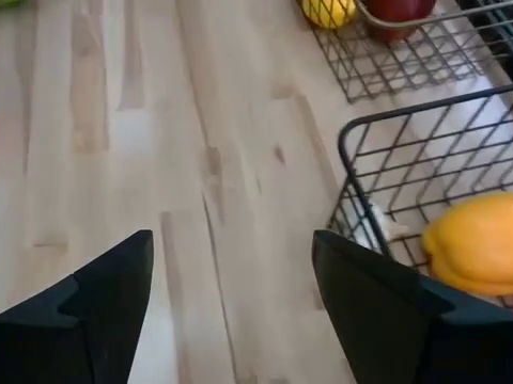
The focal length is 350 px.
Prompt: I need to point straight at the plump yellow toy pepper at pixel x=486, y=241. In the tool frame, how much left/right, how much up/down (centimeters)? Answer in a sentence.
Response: Aligning the claw with the plump yellow toy pepper at pixel x=486, y=241 in the tool frame takes 18.6 cm to the right and 6.5 cm down.

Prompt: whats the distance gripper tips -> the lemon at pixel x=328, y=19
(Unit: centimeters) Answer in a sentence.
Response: The distance separating the lemon at pixel x=328, y=19 from the fingertips is 38.6 cm.

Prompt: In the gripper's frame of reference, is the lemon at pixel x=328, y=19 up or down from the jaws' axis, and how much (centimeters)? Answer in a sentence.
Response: For the arm to point straight at the lemon at pixel x=328, y=19, its up/down shift in the tool frame is 9.9 cm up.

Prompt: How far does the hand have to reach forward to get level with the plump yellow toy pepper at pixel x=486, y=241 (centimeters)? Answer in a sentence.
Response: The remaining forward travel before the fingers are even with the plump yellow toy pepper at pixel x=486, y=241 is 12.1 cm.

